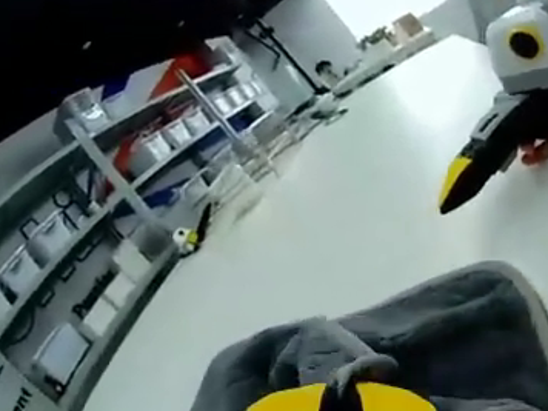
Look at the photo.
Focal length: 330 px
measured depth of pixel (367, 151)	60 cm
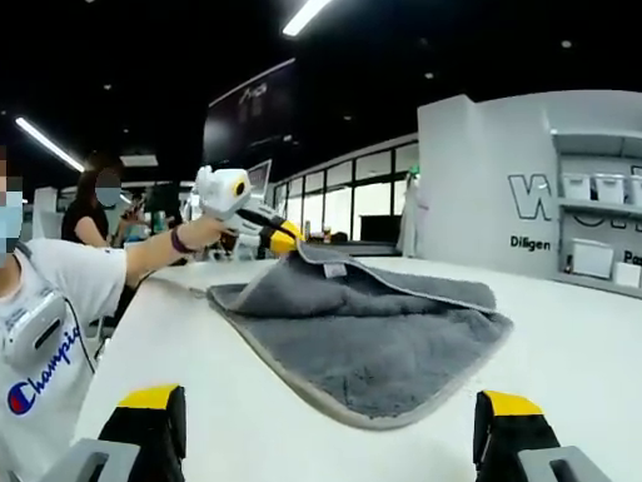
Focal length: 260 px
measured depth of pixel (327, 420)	13 cm
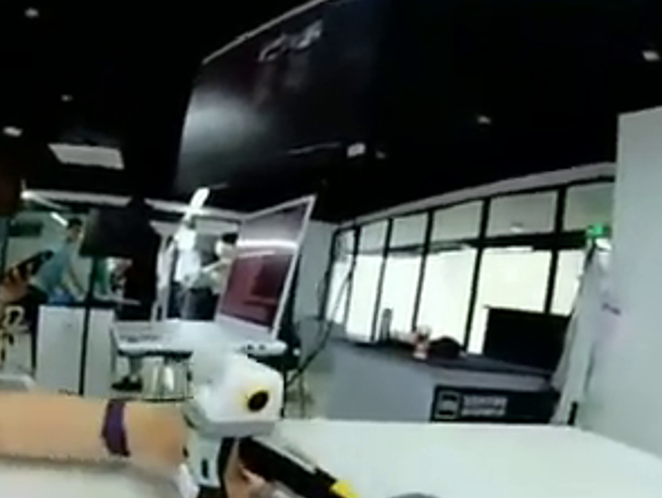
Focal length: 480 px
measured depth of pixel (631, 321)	241 cm
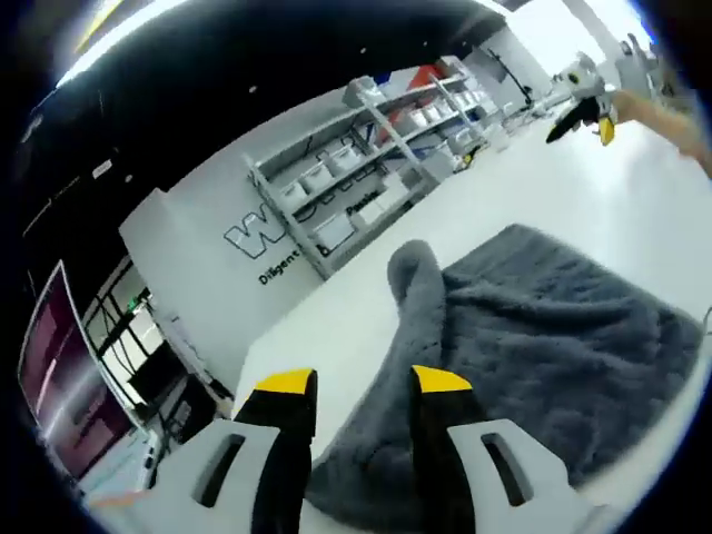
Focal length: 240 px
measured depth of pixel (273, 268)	252 cm
